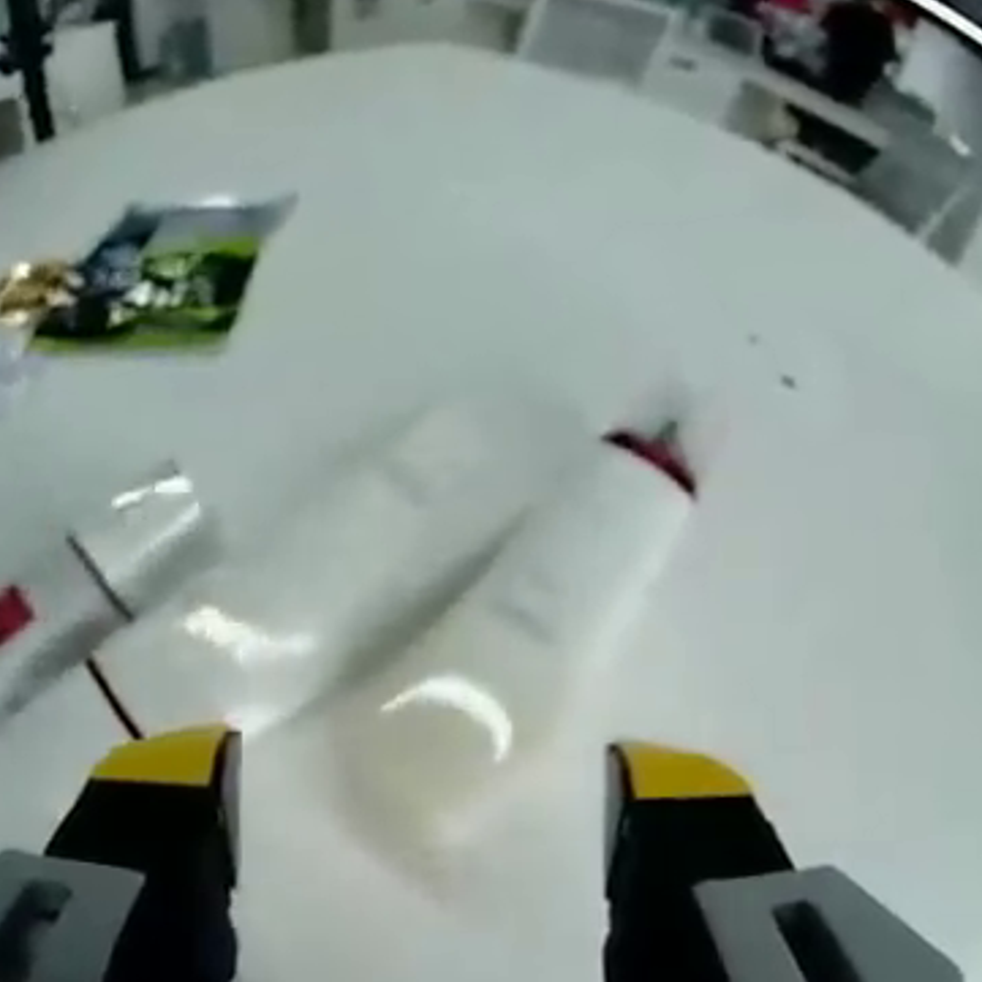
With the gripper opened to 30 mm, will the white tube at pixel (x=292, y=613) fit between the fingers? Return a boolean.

False

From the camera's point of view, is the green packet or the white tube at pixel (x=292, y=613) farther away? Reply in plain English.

Measured from the camera, the farther of the white tube at pixel (x=292, y=613) and the green packet is the green packet.

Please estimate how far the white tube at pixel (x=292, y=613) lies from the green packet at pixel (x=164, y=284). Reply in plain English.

The white tube at pixel (x=292, y=613) and the green packet at pixel (x=164, y=284) are 208 mm apart.

